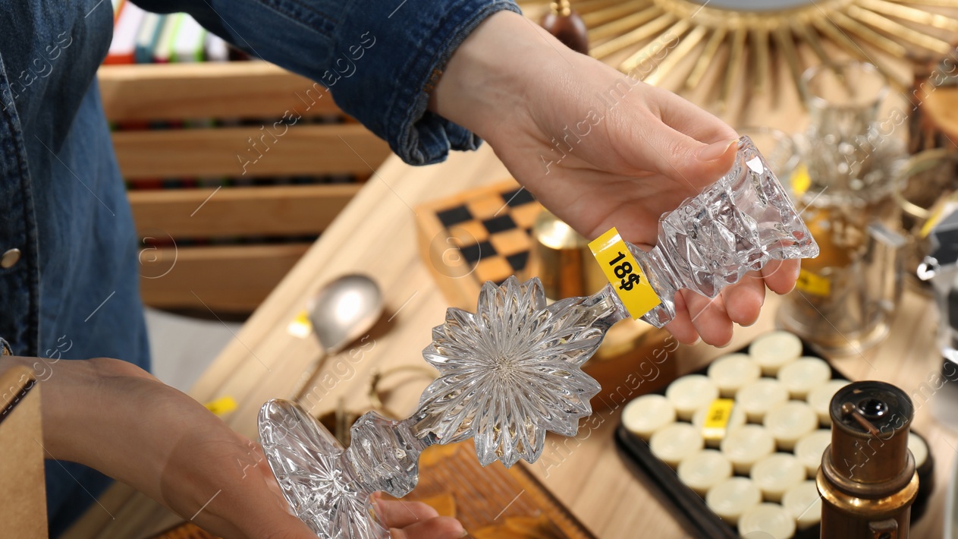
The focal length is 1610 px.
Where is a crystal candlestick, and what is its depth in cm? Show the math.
Position in the image: (526, 360)
Edge pixels: (293, 506), (783, 190)
Size in the image = √((783 - 293)² + (506 - 190)²) = 583 px
True size ≈ 25.7 cm
Depth = focal length · true size / size in the image = 1610 · 25.7 / 583 = 71.0 cm
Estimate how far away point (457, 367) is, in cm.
70.7
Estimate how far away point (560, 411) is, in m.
0.712
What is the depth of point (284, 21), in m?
0.846
